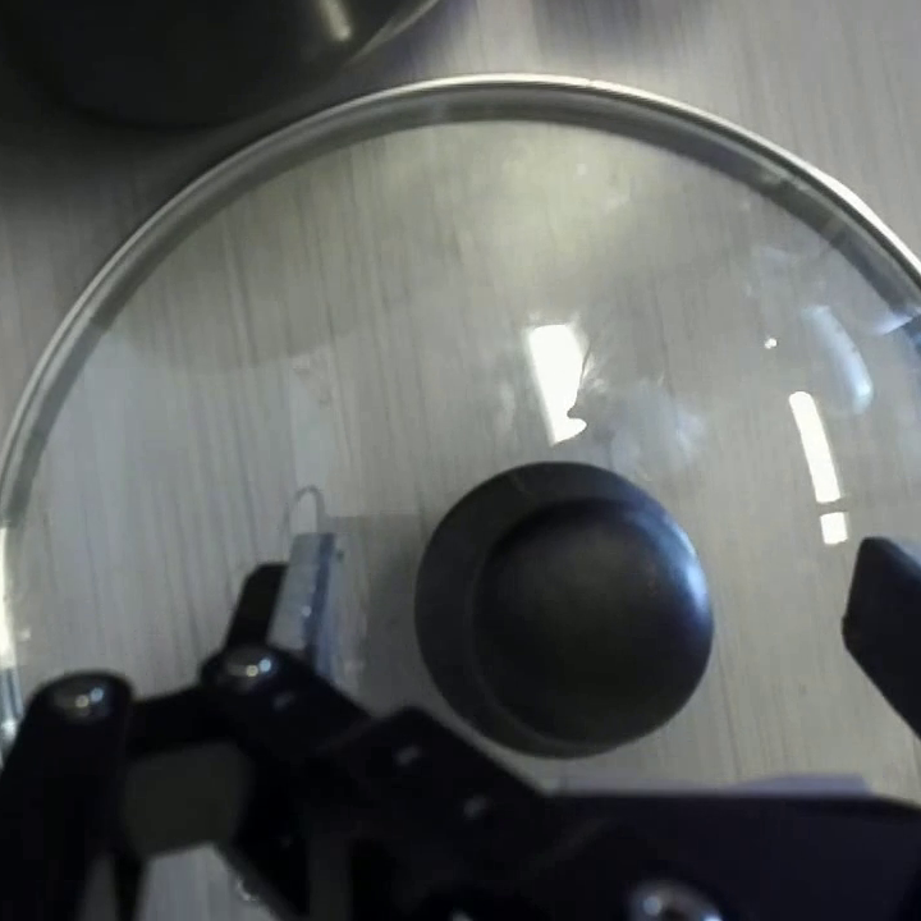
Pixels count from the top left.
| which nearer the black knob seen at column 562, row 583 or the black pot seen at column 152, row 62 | black knob |
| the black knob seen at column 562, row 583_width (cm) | 5.7 |
